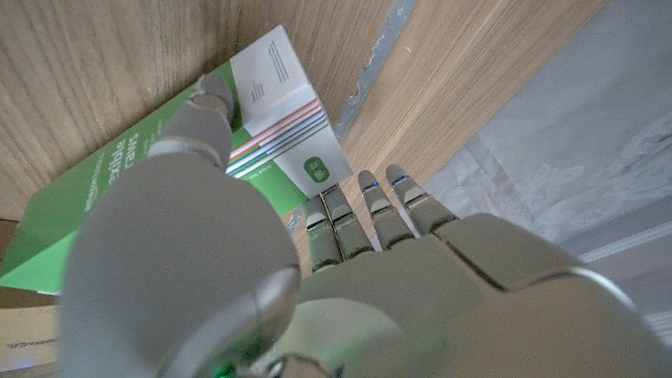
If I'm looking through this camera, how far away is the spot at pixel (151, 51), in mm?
138
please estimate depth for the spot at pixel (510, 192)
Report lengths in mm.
345
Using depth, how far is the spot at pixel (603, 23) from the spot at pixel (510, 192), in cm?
19.9
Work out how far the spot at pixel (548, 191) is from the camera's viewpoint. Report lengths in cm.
30.6
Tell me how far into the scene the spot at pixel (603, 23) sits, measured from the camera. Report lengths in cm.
26.8
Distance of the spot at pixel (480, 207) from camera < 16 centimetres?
nope
